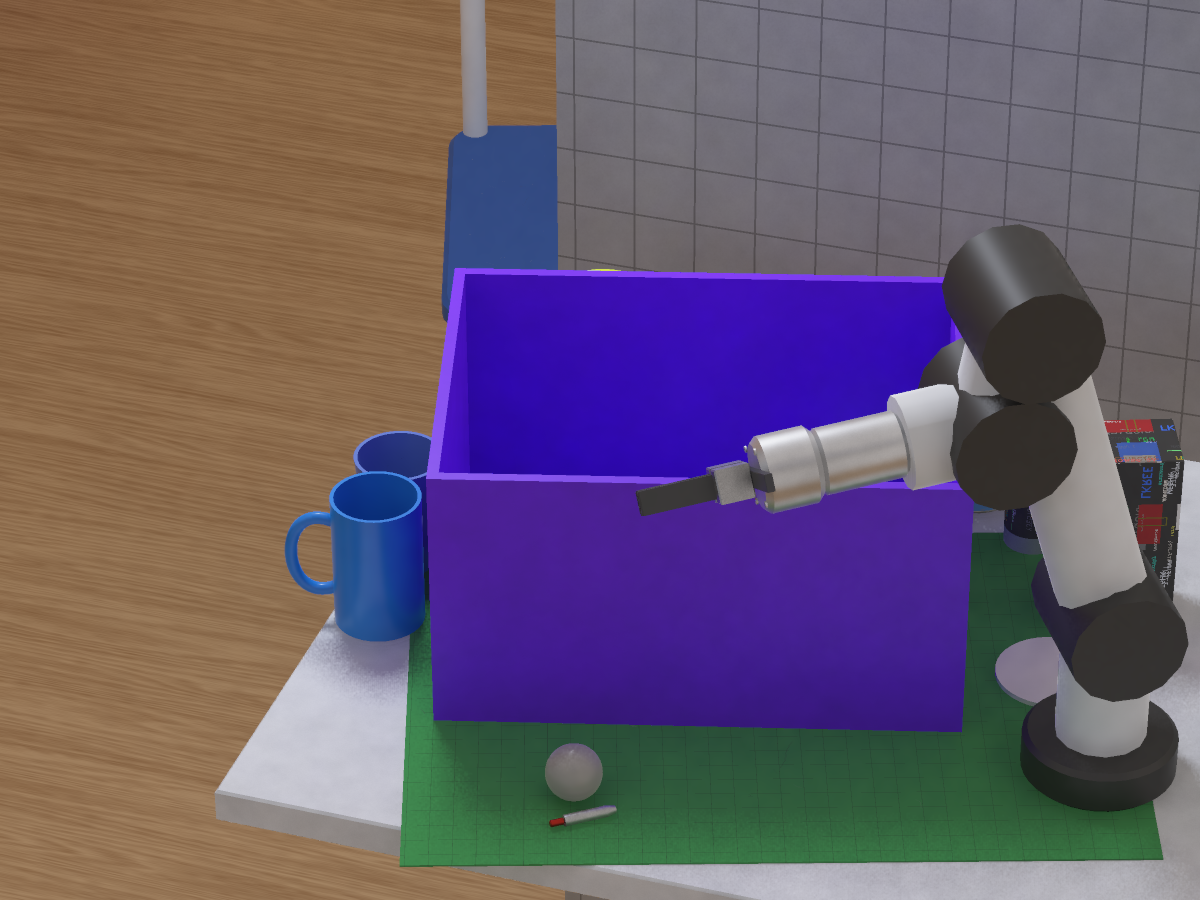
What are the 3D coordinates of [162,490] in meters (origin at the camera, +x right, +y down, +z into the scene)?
(-0.523, 0.048, 5.243)

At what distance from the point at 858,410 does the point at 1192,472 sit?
0.305m

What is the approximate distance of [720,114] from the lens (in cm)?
379.4

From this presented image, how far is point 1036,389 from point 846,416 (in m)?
0.504

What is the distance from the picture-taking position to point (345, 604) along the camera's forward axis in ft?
11.175

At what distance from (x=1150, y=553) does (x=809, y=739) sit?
0.310m

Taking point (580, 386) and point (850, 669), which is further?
point (580, 386)

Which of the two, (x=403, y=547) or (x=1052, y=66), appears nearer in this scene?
(x=403, y=547)

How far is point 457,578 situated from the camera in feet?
10.678

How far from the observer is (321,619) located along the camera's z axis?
5020 millimetres

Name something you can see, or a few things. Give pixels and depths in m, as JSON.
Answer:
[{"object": "ball", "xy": [573, 772], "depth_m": 3.216}, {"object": "mug", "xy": [370, 555], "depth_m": 3.369}]

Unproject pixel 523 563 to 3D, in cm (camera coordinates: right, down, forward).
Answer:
(-5.7, 8.4, 324.5)

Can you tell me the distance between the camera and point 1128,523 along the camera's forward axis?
3137 mm

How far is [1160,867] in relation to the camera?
3178mm

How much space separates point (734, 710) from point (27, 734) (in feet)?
5.576

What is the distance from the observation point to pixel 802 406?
350.4 centimetres

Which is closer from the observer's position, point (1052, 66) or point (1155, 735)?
point (1155, 735)

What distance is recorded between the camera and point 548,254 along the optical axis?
15.750 feet
